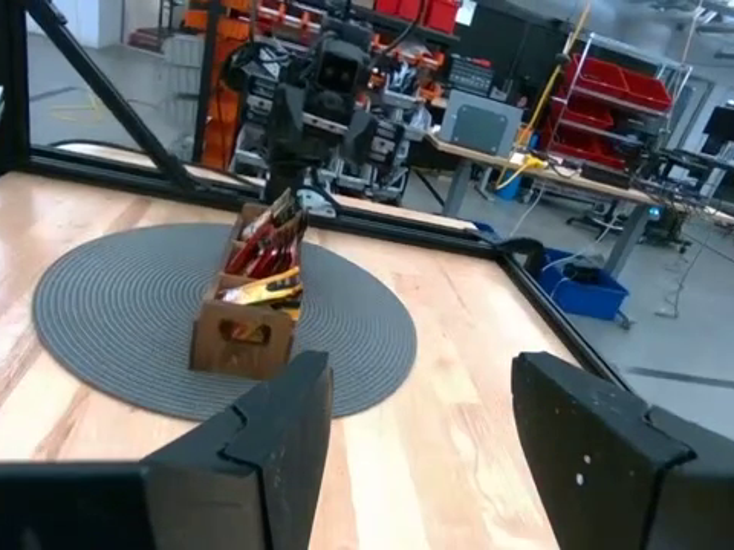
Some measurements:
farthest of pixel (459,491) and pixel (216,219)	pixel (216,219)
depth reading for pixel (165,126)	104.1 inches
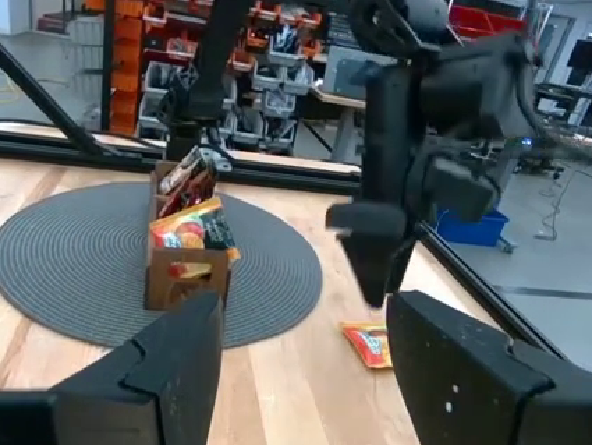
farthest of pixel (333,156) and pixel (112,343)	pixel (333,156)
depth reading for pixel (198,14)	81.8 inches
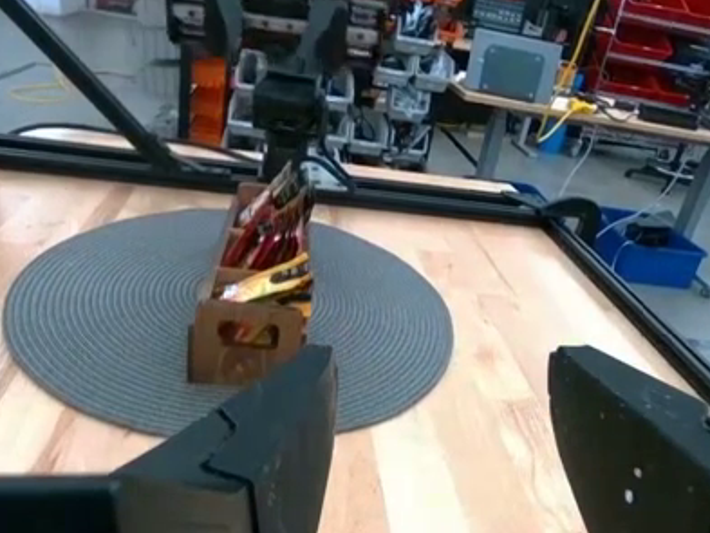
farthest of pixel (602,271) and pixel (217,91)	pixel (217,91)
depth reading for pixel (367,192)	30.1 inches
